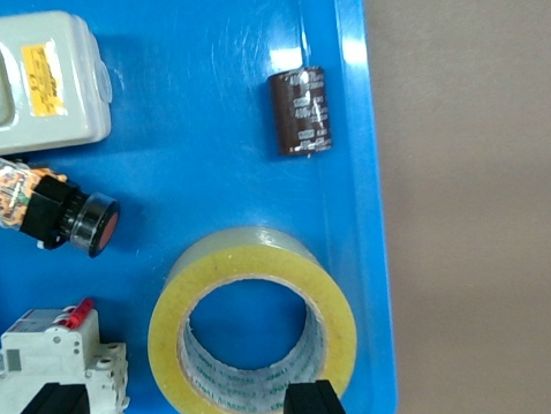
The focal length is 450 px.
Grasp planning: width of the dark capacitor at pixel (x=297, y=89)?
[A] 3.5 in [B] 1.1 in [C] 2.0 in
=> B
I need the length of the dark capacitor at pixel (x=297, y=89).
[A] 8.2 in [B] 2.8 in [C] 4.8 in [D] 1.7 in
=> D
